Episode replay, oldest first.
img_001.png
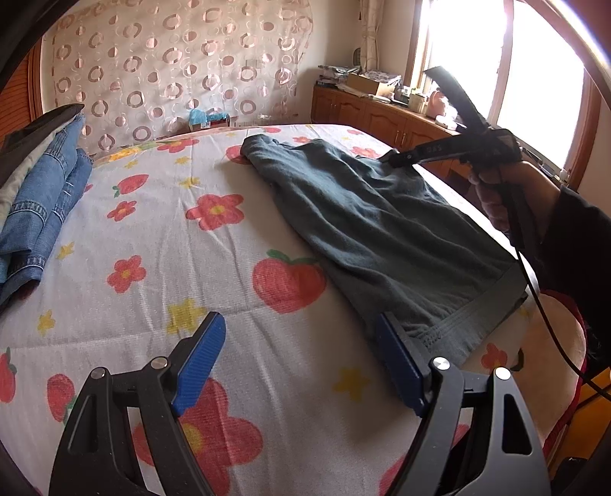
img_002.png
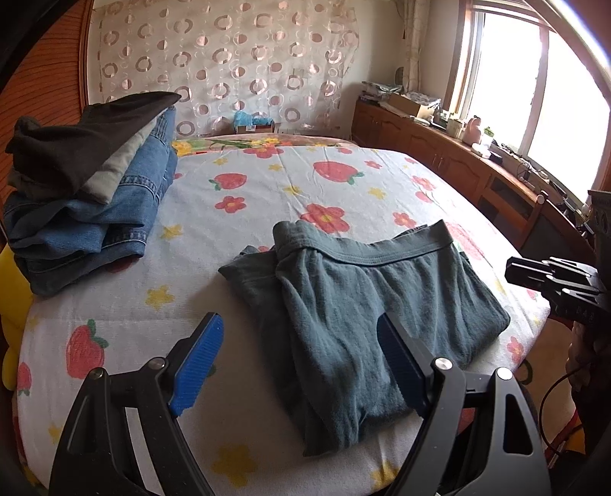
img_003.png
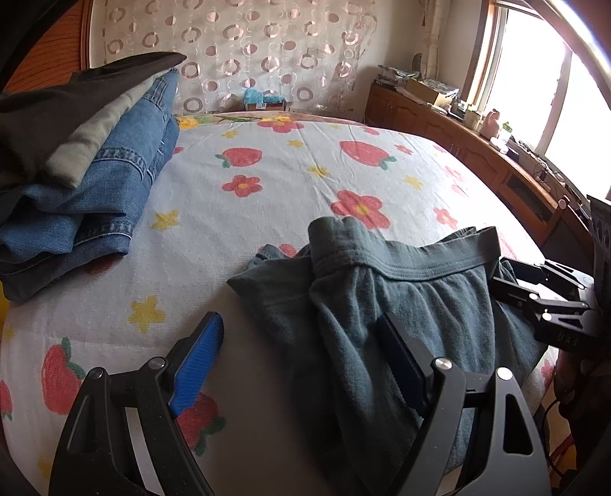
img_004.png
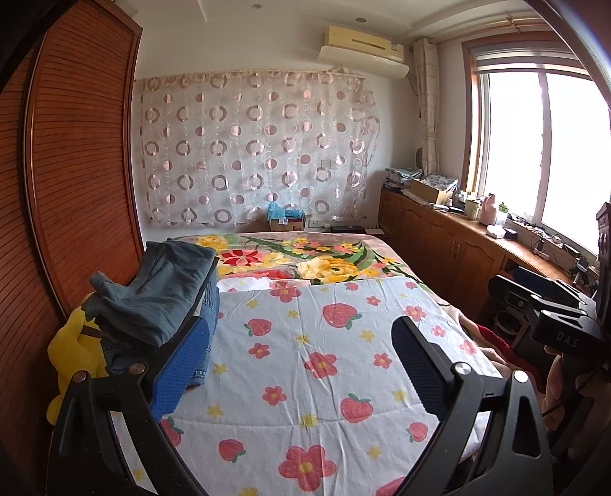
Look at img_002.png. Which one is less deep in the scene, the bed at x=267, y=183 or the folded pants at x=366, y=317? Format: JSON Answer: {"value": "folded pants"}
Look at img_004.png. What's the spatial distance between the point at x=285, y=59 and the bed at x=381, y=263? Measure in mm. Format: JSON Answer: {"value_mm": 1837}
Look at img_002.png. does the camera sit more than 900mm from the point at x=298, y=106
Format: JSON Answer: {"value": true}
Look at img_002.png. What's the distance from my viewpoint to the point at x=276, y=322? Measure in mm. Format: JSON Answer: {"value_mm": 137}
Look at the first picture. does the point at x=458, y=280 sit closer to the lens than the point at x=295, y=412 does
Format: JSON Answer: {"value": false}
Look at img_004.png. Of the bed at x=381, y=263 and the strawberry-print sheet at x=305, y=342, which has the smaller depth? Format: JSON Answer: {"value": "strawberry-print sheet"}
